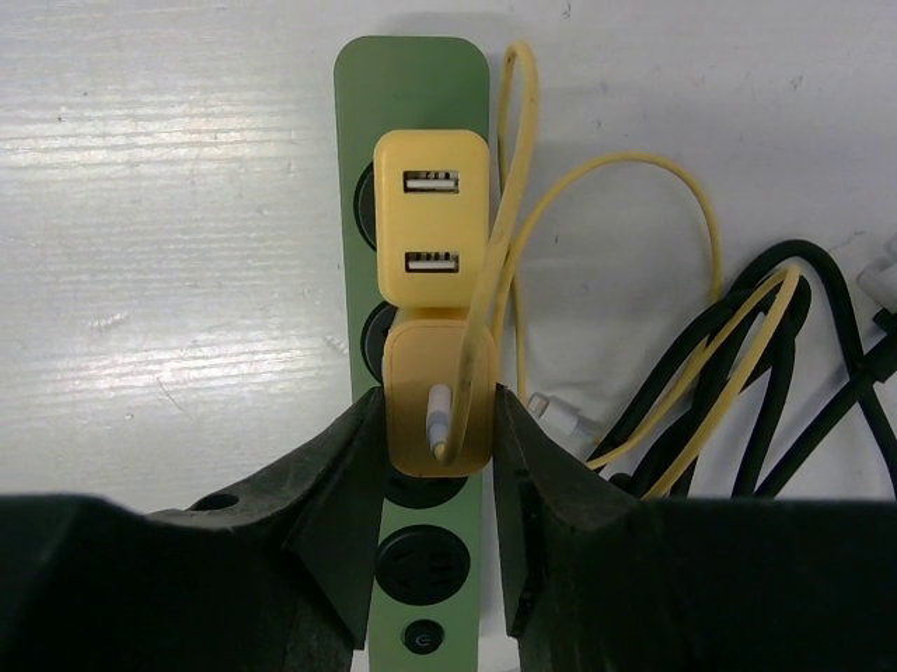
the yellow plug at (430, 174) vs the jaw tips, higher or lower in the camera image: higher
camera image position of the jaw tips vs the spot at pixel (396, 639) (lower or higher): higher
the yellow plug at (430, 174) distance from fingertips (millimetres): 60
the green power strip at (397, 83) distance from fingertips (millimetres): 91
